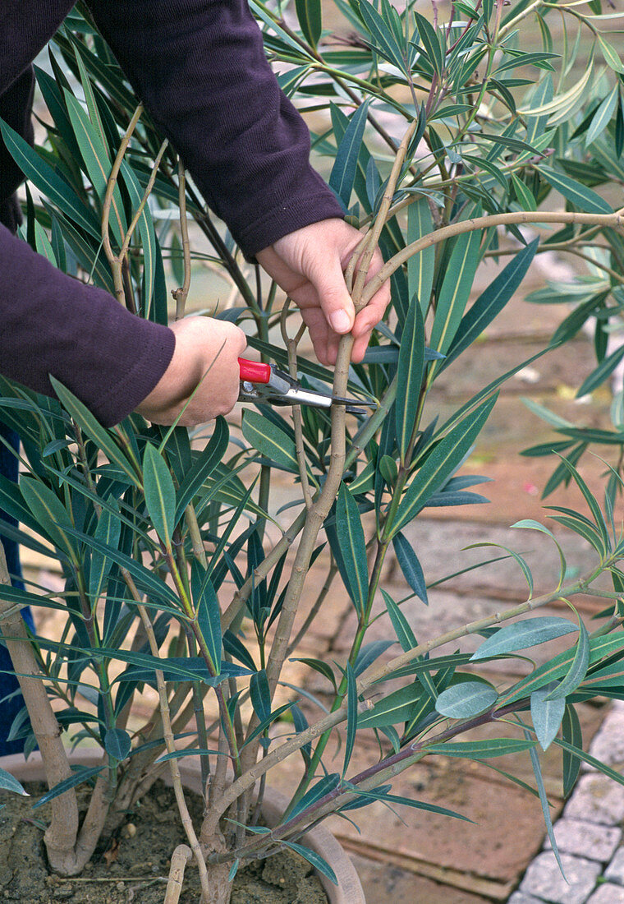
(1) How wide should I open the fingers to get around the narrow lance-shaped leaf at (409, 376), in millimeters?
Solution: Looks like 20 mm.
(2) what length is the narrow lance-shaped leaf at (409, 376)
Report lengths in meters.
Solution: About 0.128 m.
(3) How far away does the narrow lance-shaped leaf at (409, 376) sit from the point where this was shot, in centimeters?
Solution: The depth is 100.2 cm.
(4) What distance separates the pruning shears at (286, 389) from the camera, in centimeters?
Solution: Maybe 102.8 cm.
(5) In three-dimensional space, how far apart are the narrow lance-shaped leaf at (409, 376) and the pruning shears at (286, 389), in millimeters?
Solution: Roughly 102 mm.
